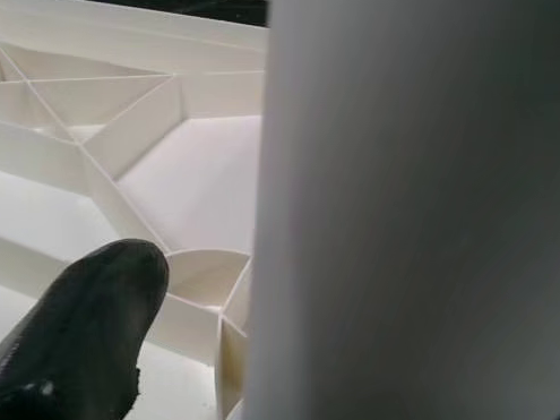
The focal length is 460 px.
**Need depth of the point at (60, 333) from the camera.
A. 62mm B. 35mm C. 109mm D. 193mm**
A

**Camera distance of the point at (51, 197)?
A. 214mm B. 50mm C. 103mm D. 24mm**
A

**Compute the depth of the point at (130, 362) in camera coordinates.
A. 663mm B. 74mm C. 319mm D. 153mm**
B

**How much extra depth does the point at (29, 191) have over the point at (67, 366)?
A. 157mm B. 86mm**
A

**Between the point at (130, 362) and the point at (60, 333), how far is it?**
15mm

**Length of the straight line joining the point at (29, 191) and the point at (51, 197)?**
12mm

